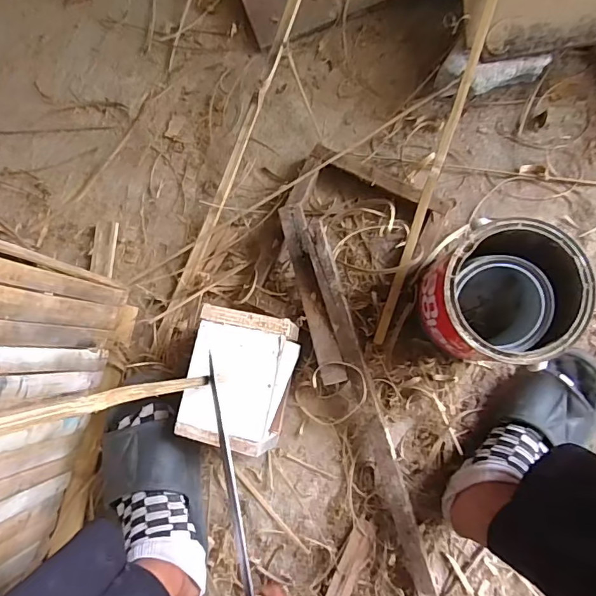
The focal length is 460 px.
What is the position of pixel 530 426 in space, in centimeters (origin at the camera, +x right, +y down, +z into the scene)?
(28.3, 15.8, 55.3)

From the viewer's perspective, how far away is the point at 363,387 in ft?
1.88

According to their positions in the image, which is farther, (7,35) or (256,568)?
(7,35)

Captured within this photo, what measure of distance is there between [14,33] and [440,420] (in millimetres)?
907

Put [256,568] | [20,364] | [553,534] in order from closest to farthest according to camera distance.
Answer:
[553,534] < [20,364] < [256,568]

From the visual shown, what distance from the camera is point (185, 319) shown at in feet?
2.13

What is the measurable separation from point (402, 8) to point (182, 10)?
34.7 cm

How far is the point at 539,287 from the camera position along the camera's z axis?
482 mm

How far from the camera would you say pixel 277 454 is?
618mm

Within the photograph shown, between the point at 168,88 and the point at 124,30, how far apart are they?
5.31 inches

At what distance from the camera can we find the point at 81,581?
0.39 metres

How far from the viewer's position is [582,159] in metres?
0.64

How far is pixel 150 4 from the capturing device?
757mm

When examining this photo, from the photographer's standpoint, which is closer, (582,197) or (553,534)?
(553,534)

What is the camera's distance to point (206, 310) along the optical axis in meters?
0.54

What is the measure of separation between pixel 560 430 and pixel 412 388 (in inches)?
7.14

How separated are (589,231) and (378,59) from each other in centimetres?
38.8

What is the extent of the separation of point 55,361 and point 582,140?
0.74 metres

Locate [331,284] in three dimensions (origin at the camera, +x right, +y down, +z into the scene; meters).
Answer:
(0.042, -0.015, 0.574)

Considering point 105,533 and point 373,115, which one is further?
point 373,115

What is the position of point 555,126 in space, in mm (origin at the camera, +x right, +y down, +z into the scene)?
(358, -236, 649)

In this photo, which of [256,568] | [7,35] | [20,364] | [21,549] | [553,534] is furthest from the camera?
[7,35]

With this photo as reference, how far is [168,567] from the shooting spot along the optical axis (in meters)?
0.47
